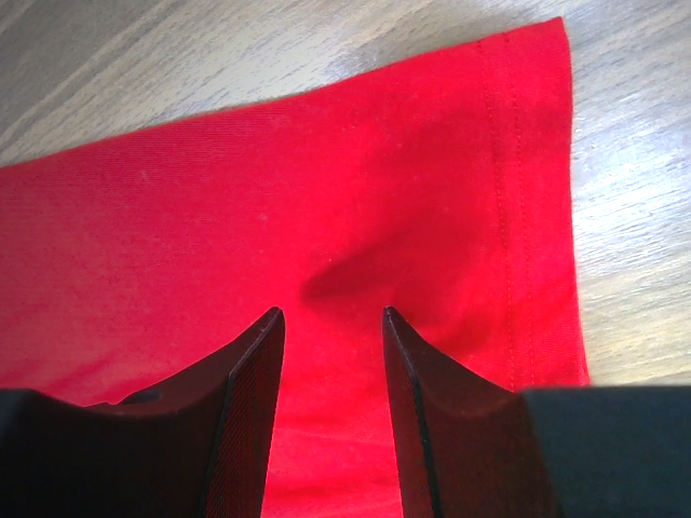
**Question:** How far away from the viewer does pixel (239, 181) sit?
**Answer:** 14.8 cm

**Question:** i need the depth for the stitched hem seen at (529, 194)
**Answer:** 12.7 cm

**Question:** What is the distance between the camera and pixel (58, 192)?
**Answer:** 16.8 cm

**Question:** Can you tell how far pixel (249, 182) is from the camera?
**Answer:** 14.7 cm

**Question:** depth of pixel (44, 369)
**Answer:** 21.6 cm

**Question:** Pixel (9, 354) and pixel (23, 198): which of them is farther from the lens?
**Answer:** Pixel (9, 354)

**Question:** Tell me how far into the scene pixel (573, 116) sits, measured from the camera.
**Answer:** 11.7 cm

